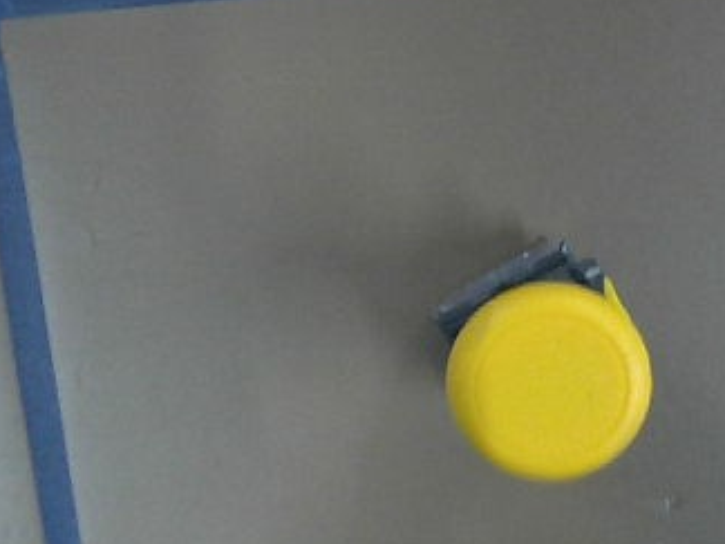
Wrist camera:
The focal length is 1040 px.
The estimated depth of point column 271, row 184 from the camera is 26.7 cm.
The estimated depth of point column 1, row 296 from the camera is 27.7 cm.
The estimated depth of point column 249, row 204 from the camera is 26.8 cm.
The estimated depth of point column 23, row 336 from the camera is 27.8 cm.
The estimated depth of point column 524, row 97 from the camera is 25.9 cm.
The estimated depth of point column 544, row 245 from the camera is 26.4 cm.
The z-distance from the camera to point column 406, row 92 is 26.1 cm.
